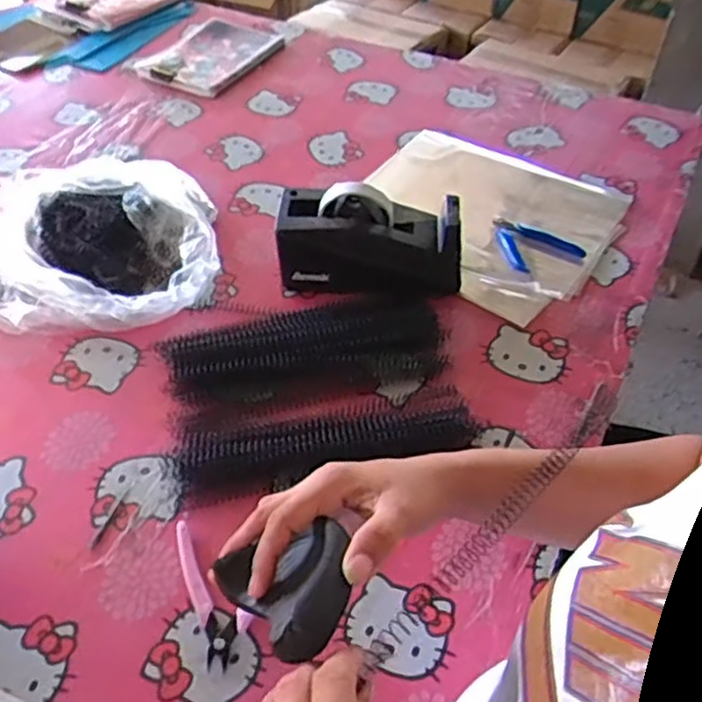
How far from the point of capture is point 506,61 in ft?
6.60

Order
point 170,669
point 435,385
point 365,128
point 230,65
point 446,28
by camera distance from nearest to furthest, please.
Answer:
point 170,669 → point 435,385 → point 365,128 → point 230,65 → point 446,28

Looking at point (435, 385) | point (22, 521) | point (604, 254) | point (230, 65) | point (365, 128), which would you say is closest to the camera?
point (22, 521)

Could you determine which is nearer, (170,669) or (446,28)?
(170,669)

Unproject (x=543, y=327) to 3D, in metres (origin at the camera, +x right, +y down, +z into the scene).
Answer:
(0.209, -0.025, 0.754)

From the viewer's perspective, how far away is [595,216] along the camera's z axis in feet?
2.84

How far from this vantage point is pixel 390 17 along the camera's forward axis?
2.22m

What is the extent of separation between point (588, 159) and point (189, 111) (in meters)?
0.59

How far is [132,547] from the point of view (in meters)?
0.59

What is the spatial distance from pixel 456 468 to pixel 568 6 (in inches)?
81.68

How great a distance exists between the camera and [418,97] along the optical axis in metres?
1.08

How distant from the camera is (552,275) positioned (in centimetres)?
80.6

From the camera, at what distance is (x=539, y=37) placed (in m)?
2.18

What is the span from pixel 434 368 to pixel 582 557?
38.5 centimetres

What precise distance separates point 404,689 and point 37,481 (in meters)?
0.37

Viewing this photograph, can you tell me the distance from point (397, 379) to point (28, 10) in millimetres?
1050

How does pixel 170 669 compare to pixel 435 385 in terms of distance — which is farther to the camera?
pixel 435 385

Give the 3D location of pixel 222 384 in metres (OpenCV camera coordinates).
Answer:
(-0.127, 0.033, 0.687)

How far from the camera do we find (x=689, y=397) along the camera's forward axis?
5.600 ft

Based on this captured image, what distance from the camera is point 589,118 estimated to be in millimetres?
1031

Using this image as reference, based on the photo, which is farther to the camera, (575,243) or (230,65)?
(230,65)

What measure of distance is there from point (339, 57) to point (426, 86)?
17.4cm

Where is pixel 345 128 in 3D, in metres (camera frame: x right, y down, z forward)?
(-0.008, -0.329, 1.027)
